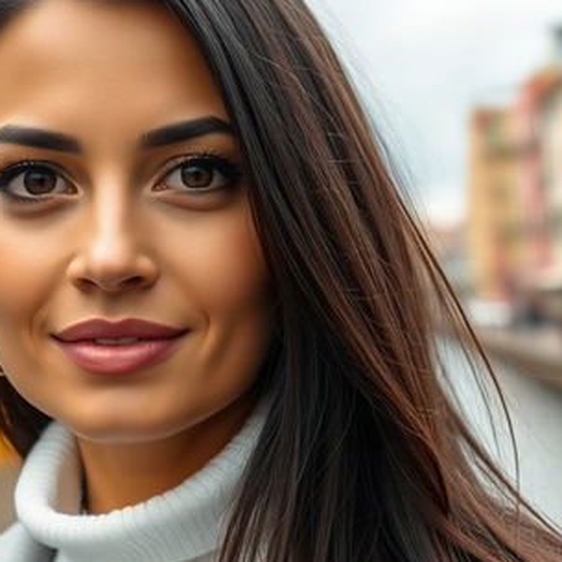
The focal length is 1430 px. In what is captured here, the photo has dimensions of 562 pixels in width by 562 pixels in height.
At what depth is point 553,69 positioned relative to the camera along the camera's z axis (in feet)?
160

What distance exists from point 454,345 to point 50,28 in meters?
0.50

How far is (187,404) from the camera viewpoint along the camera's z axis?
1200 millimetres

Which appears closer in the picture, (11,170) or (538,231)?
(11,170)

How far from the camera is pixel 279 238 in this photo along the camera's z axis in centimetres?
116

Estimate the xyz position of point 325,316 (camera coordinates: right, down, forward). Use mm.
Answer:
(37, 29, 1182)

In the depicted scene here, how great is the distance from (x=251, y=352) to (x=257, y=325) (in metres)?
0.02

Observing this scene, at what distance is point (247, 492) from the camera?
4.05ft

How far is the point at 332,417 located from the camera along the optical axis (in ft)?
4.05

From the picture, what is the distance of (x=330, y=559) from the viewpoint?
1220 millimetres

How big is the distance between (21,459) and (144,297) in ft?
1.58

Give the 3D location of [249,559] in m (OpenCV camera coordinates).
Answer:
(-0.03, 0.24, 1.21)

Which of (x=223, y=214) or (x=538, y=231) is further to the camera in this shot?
(x=538, y=231)

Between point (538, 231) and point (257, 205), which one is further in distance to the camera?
point (538, 231)

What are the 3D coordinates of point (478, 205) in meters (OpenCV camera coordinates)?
(9.12, -3.49, 66.05)

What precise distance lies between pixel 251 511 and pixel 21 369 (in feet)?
0.77

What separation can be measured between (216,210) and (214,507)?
0.26 meters

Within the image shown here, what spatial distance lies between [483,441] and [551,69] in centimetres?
4917

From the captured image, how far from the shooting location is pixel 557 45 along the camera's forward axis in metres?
48.2

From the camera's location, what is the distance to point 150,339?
118cm

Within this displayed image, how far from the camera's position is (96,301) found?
117 cm
